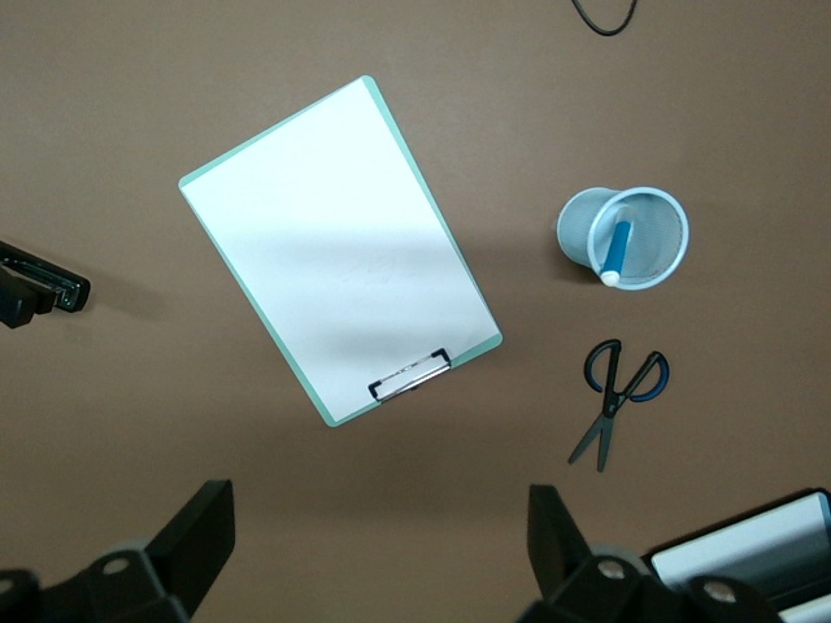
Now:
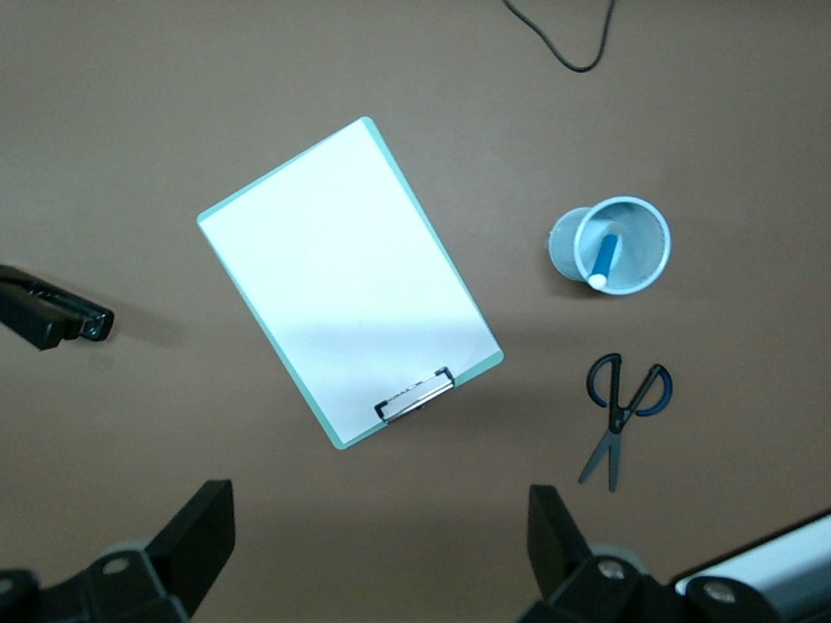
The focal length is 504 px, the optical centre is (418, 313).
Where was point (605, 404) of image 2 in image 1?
[601, 389]
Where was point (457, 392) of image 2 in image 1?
[453, 373]
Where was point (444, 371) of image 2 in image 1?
[441, 353]
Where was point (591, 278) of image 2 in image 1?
[604, 274]
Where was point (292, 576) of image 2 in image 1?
[282, 545]
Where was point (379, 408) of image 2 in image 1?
[373, 387]
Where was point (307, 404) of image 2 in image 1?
[298, 381]
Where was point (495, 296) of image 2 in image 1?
[497, 277]
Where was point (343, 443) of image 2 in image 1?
[335, 421]
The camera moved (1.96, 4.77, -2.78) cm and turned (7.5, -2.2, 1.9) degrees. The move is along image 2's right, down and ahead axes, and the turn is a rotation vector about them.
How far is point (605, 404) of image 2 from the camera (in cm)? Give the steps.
Match in image 1: (601, 389)
Lens distortion: small
Without the rotation = (601, 389) rotated by (-7.5, 2.2, -1.9) degrees = (633, 453)
Parallax in y = 453 - 404 = 49 px
Pixels from centre = 453 - 313 = 140 px
Depth = (focal length · move down - pixels from centre · move ahead) / parallax = (504 · 4.77 - 140 · (-2.78)) / 49 = (2404.08 - (-389.2)) / 49 = 2793.28 / 49 = 57.0 cm
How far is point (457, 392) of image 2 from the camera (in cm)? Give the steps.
Match in image 1: (453, 373)
Lens distortion: small
Without the rotation = (453, 373) rotated by (-7.5, 2.2, -1.9) degrees = (477, 440)
Parallax in y = 440 - 392 = 48 px
Pixels from centre = 440 - 313 = 127 px
Depth = (focal length · move down - pixels from centre · move ahead) / parallax = (504 · 4.77 - 127 · (-2.78)) / 48 = (2404.08 - (-353.06)) / 48 = 2757.14 / 48 = 57.4 cm
